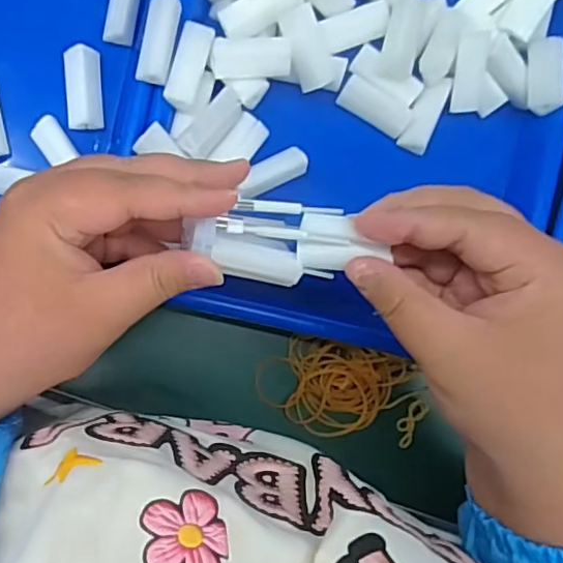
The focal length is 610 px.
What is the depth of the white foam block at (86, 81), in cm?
36.7
